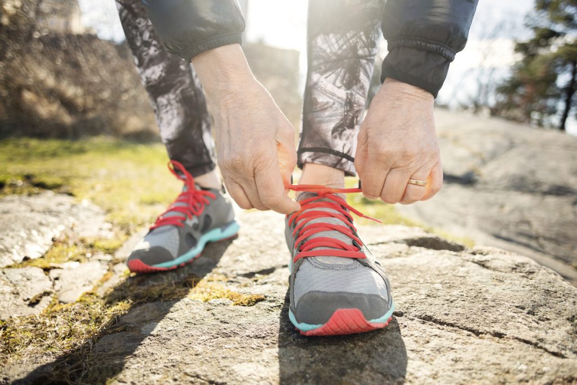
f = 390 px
Q: The running shoe @ (x=333, y=268) — how wide is it in reality, in millimetres? Tell me briefly.
A: The running shoe @ (x=333, y=268) measures 95 millimetres across.
Q: How far from the camera would you say the elastic cuff @ (x=416, y=68) is, in millimetres? Tell me briefly.
A: The estimated depth of the elastic cuff @ (x=416, y=68) from the camera is 395 millimetres.
Q: Compute the real length of the shoe toe cap @ (x=336, y=301). Use millimetres. Tell me briefly.
A: The estimated length of the shoe toe cap @ (x=336, y=301) is 93 millimetres.
